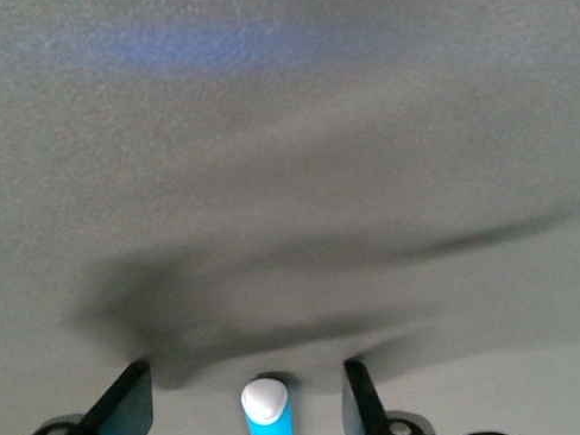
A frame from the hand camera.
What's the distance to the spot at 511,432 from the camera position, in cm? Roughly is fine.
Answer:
about 19 cm
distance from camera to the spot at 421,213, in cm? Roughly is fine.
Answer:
about 10 cm
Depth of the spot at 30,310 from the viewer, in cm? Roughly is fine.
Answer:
about 12 cm
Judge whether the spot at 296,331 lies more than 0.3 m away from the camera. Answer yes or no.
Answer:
no
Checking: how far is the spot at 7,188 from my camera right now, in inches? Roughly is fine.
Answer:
about 4 in
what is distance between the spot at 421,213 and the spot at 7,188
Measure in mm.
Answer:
about 88 mm
